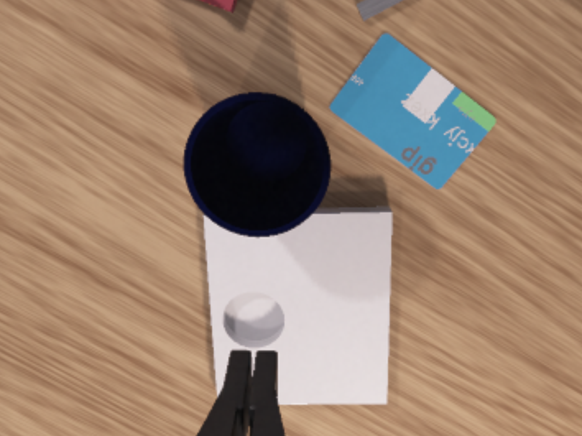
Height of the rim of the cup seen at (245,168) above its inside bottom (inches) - 2.8 inches
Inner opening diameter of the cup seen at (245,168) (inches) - 2.5 inches
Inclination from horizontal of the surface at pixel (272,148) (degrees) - 0 deg
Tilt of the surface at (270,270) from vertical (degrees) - 90 deg
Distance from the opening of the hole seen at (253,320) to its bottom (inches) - 0.4 inches
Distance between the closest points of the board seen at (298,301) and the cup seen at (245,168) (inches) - 0.6 inches
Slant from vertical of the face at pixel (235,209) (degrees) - 5 deg
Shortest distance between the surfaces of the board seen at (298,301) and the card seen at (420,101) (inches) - 1.0 inches
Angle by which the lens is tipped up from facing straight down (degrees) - 18 deg
